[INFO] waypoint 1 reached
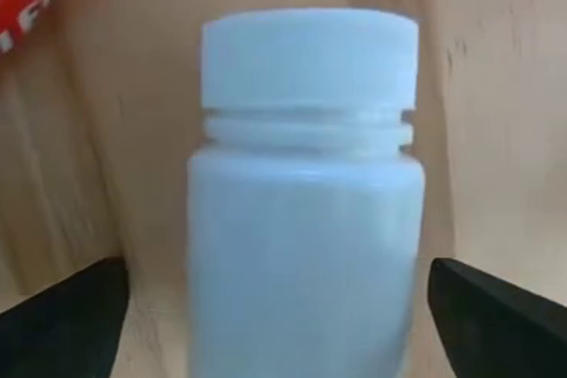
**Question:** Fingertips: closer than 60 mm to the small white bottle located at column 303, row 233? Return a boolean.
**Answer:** True

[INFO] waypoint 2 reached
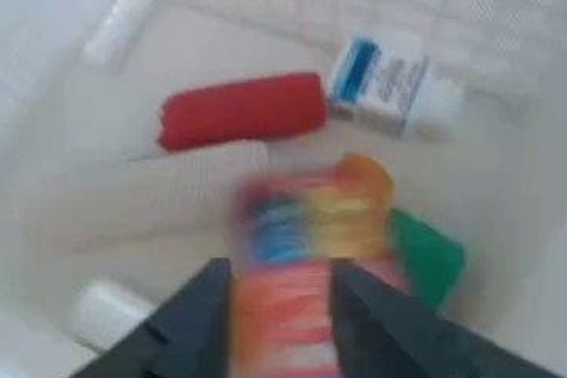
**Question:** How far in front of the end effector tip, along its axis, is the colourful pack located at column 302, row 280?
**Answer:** 121 mm.

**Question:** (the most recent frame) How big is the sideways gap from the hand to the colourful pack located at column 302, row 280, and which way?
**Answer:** Right by 18 mm.

